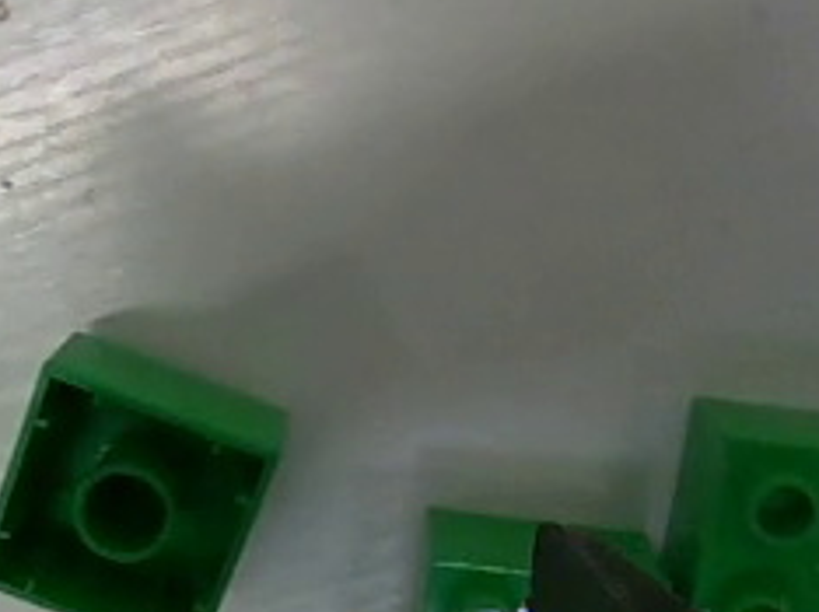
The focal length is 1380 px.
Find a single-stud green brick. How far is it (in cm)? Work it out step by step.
Location: (145, 463)
Opposite edges: (19, 451), (244, 538)
Span in the image = √((244 - 19)² + (538 - 451)²) = 241 px
Actual span ≈ 3.1 cm
Distance = focal length · actual span / span in the image = 1380 · 3.1 / 241 = 17.8 cm
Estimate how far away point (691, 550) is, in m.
0.180
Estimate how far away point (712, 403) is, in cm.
18.7
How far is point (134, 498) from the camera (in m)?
0.180
